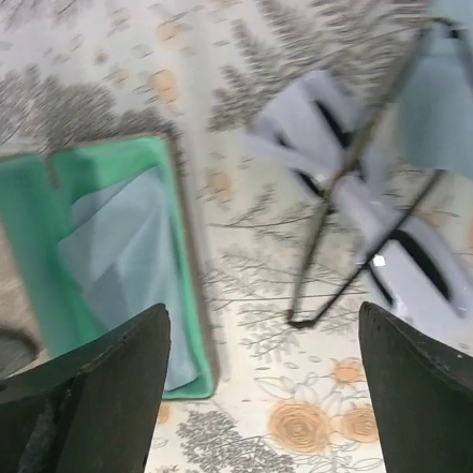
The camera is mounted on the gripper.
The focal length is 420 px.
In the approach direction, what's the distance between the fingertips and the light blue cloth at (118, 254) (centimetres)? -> About 7.1 cm
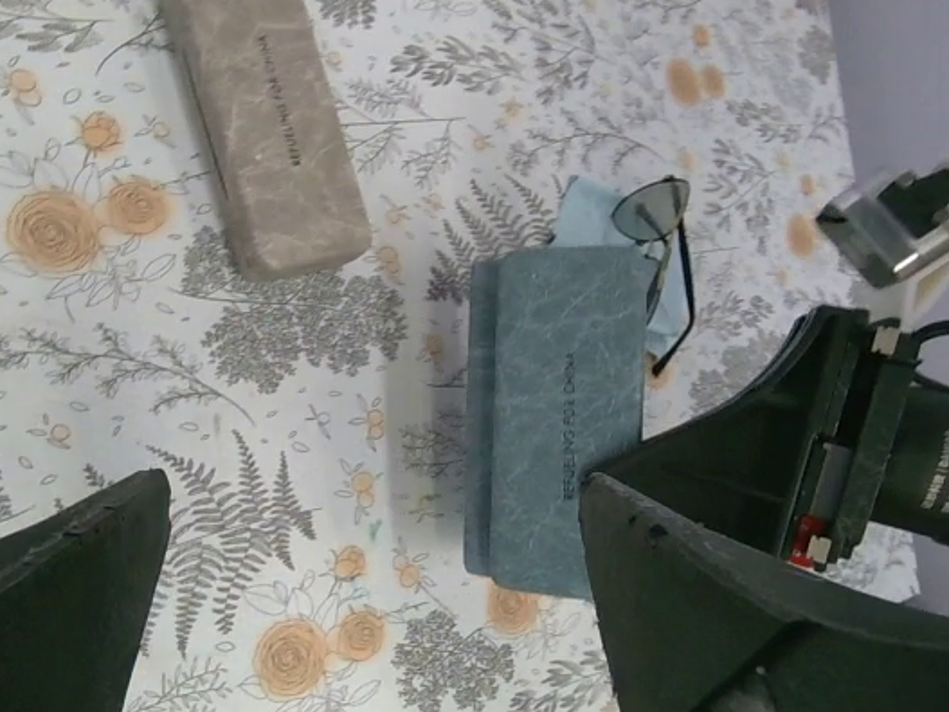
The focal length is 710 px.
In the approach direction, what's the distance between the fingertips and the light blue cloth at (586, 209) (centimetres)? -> About 34.0 cm
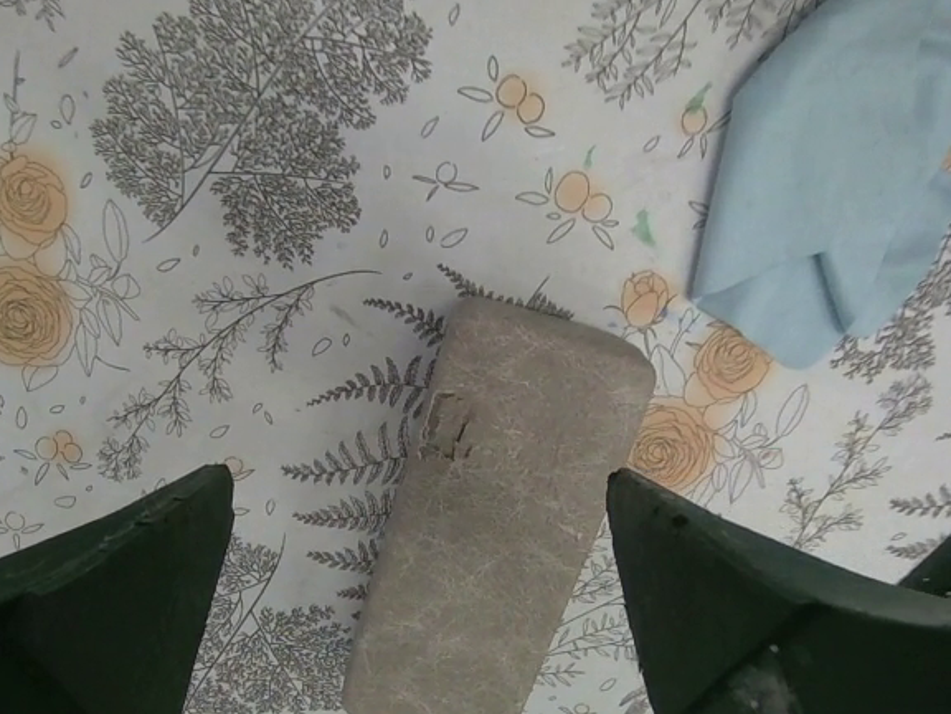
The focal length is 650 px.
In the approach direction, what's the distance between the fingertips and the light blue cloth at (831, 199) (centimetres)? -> About 10.0 cm
